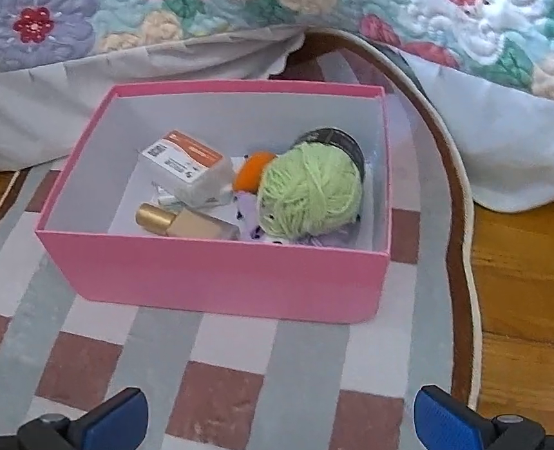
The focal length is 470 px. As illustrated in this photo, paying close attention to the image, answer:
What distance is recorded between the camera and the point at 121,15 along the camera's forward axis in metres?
0.483

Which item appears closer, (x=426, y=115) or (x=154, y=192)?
(x=426, y=115)

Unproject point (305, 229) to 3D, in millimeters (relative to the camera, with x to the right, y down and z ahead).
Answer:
(22, 4, 386)

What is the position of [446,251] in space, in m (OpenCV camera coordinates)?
(0.163, 0.023, 0.443)

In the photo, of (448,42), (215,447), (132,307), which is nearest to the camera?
(215,447)

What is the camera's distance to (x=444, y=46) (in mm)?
382

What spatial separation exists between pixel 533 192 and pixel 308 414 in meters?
0.316

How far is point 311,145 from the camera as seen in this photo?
397 mm

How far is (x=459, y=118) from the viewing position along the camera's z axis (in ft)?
1.392

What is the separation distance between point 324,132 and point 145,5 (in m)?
0.254

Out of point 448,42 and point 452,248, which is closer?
point 448,42

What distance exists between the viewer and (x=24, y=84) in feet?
1.624

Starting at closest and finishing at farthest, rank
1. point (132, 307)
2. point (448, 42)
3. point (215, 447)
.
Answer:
point (215, 447) → point (448, 42) → point (132, 307)

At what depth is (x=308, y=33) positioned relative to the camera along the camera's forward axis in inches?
19.52

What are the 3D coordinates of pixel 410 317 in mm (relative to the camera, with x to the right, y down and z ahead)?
(117, 79, 401)

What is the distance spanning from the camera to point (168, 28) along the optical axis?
1.622 feet

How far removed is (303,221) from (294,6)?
0.215 meters

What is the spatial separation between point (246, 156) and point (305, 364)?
23.8cm

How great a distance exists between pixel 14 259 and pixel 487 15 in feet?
1.679

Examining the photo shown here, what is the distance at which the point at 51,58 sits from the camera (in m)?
0.485

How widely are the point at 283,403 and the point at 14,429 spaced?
0.784ft

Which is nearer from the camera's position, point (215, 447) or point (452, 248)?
point (215, 447)

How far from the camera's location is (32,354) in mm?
392
